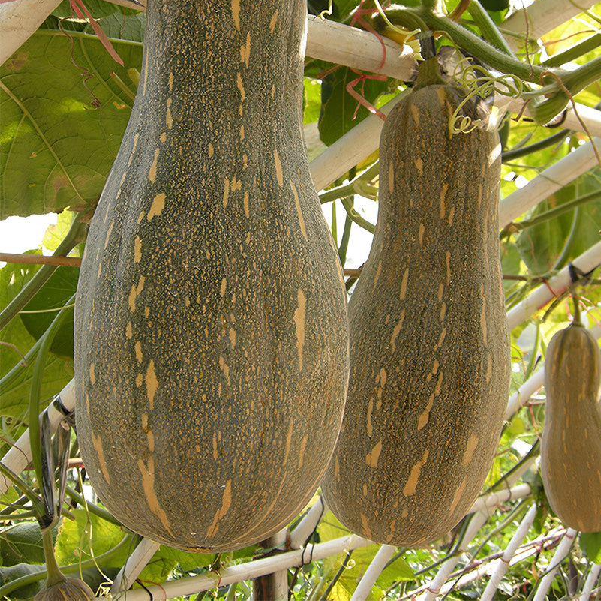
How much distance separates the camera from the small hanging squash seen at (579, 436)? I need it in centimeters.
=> About 162 cm.
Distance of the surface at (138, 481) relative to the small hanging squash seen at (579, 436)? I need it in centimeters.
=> About 88 cm.
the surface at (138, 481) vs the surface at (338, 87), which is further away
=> The surface at (338, 87).
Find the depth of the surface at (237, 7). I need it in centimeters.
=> About 94 cm.
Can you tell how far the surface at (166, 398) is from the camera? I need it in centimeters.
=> About 88 cm.
